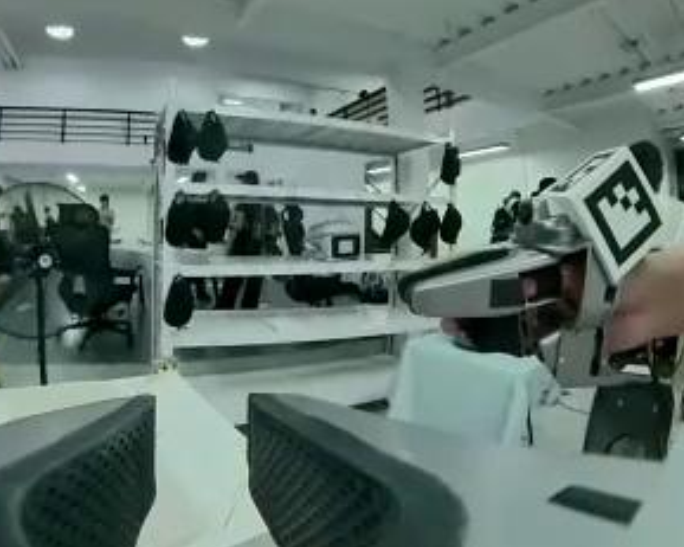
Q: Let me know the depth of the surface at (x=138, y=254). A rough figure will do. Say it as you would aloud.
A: Two hundred fifty-two centimetres
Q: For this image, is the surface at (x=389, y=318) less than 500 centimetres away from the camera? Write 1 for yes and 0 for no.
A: 1
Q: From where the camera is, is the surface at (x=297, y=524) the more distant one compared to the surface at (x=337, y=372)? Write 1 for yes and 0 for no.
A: 0
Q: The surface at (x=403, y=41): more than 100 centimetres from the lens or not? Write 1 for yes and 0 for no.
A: 1
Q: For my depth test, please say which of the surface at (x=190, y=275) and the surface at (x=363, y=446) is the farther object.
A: The surface at (x=190, y=275)
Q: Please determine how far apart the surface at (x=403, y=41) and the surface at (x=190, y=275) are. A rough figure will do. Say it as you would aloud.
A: Two hundred seventy-nine centimetres
